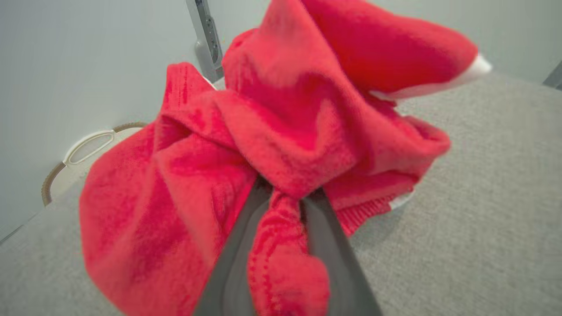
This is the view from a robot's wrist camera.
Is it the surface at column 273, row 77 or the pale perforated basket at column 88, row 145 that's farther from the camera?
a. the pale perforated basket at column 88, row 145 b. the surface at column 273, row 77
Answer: a. the pale perforated basket at column 88, row 145
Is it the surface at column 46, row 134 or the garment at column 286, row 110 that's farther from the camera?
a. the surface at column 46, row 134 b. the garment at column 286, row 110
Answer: a. the surface at column 46, row 134
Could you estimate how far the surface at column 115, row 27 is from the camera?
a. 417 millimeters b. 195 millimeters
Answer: a. 417 millimeters
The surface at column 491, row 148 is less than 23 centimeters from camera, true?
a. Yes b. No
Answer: a. Yes
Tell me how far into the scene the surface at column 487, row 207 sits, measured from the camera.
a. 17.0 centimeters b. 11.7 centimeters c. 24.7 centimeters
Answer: b. 11.7 centimeters
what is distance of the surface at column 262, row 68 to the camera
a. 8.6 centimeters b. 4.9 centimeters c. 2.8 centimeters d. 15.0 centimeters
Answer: a. 8.6 centimeters
